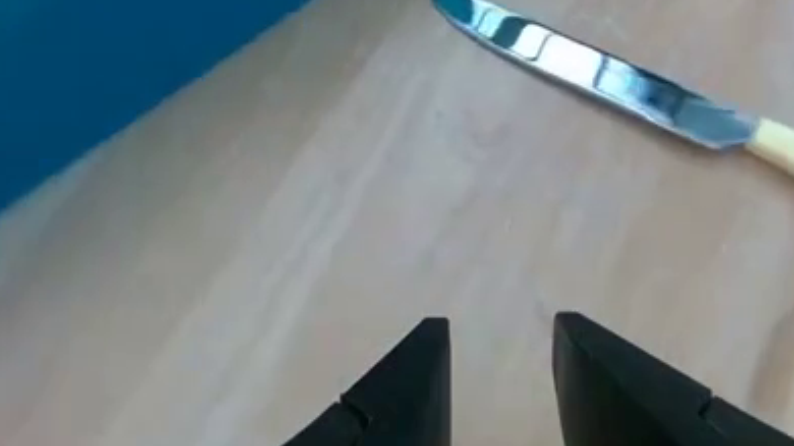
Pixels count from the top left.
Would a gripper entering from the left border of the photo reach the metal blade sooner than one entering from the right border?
No.

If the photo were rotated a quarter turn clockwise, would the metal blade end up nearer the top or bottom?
Bottom.

